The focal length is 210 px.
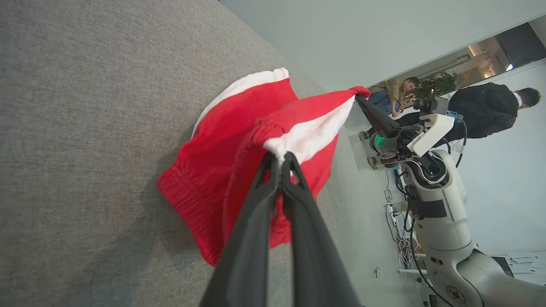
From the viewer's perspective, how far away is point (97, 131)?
0.129m

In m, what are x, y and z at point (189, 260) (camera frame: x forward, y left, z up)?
(0.156, 0.063, -0.086)

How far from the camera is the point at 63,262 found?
10.2cm

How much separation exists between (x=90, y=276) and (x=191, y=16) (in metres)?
0.253

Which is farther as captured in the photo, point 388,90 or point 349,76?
point 388,90

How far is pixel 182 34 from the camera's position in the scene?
211 mm

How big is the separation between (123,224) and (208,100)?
129mm

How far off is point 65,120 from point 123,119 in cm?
3.1

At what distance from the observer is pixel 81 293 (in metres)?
0.105

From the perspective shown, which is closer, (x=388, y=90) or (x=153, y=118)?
(x=153, y=118)

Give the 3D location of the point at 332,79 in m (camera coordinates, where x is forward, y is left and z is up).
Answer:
(1.073, -0.314, 0.353)

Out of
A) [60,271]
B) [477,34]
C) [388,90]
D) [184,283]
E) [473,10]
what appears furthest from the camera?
[388,90]

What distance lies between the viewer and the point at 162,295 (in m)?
0.136

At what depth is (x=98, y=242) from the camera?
0.381 feet

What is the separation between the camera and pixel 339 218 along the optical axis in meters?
0.403

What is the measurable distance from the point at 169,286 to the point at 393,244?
2416 millimetres

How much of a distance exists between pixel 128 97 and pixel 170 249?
4.53 inches

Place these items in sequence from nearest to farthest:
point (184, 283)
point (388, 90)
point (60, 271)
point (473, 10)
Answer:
point (60, 271) → point (184, 283) → point (473, 10) → point (388, 90)

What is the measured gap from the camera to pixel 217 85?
0.227 meters

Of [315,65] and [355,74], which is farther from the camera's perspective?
[355,74]

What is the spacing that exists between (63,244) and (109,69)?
0.115 m

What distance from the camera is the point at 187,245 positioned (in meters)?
0.157

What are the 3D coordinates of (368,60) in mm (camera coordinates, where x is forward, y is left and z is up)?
(960, -449, 409)
